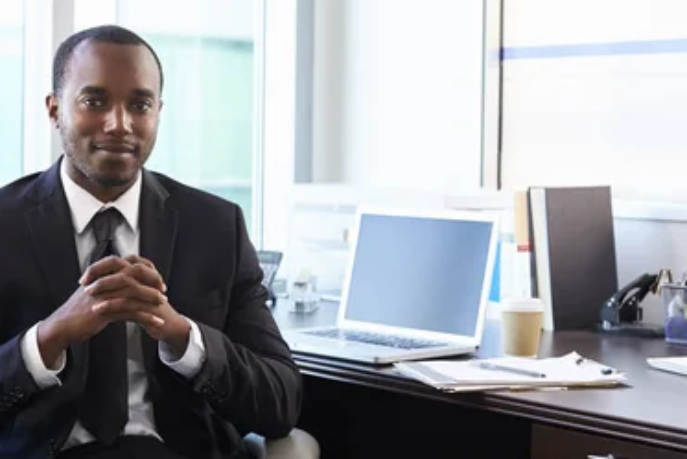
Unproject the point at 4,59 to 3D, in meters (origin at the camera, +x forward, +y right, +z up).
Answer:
(3.34, -0.80, 0.40)

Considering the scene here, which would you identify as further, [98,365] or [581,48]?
[581,48]

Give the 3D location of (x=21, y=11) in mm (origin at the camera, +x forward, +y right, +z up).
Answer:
(3374, -765, 516)

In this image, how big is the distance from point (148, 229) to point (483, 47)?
1436mm

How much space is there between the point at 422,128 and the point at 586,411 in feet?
5.63

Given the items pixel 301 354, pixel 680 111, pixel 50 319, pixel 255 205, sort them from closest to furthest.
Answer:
pixel 50 319, pixel 301 354, pixel 680 111, pixel 255 205

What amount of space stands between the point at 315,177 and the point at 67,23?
97 cm

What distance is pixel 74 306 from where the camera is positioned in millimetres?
2152

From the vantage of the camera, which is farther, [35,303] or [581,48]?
[581,48]

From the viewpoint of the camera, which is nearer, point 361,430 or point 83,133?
point 83,133

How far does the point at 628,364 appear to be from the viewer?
262cm

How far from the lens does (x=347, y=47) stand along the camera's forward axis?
4008 millimetres

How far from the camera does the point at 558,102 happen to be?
342 centimetres

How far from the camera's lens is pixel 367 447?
2.99 m

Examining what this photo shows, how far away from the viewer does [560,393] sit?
2.32m

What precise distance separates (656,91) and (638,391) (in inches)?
41.7

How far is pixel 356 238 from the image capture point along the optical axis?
300cm

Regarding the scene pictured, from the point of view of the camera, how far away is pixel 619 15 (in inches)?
130

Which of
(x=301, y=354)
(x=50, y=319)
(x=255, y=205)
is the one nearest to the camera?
(x=50, y=319)

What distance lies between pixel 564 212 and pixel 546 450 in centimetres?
91

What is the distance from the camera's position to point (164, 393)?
232 cm

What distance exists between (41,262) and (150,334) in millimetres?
231

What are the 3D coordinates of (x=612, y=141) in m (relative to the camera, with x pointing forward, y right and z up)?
(3.31, 0.61, 0.20)
